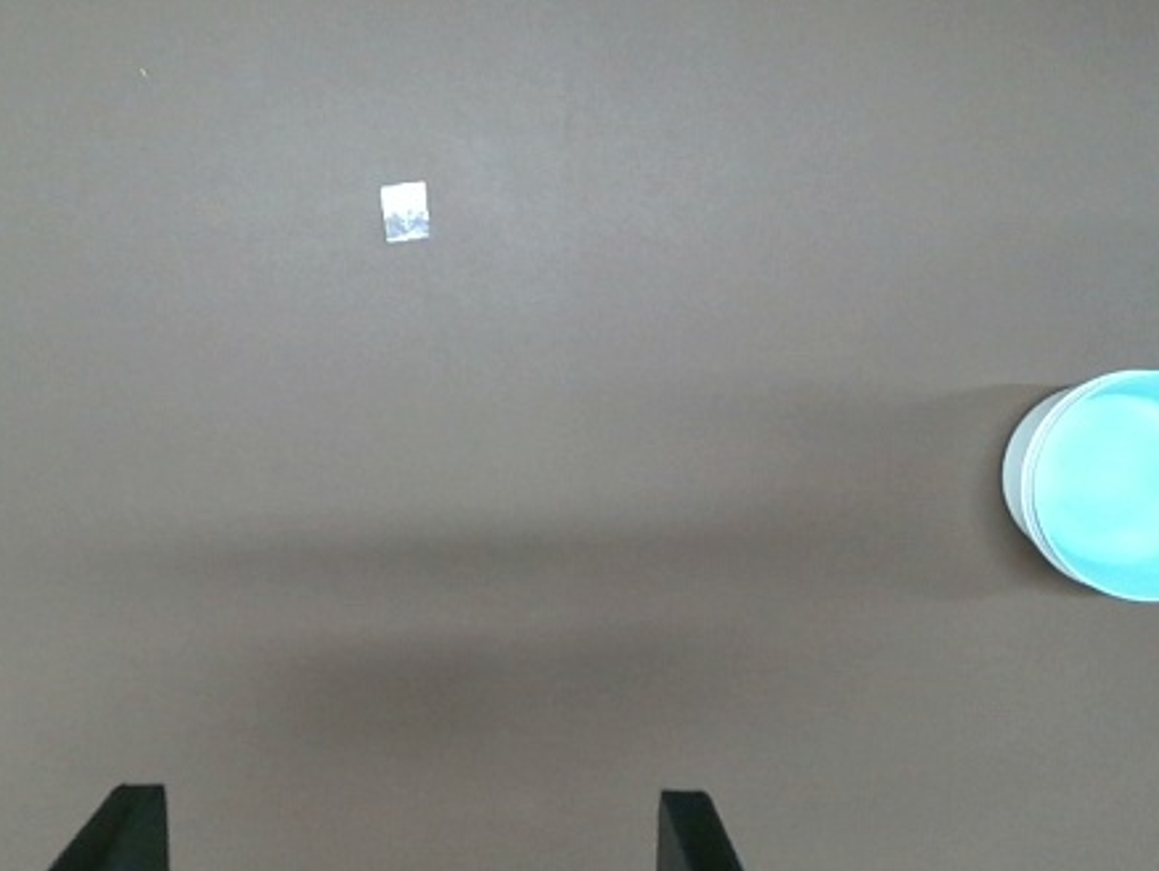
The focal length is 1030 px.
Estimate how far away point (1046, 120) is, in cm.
56.0
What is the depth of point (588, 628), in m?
0.589
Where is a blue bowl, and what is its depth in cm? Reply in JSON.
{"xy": [1152, 483], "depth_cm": 56.7}
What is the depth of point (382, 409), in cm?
57.7
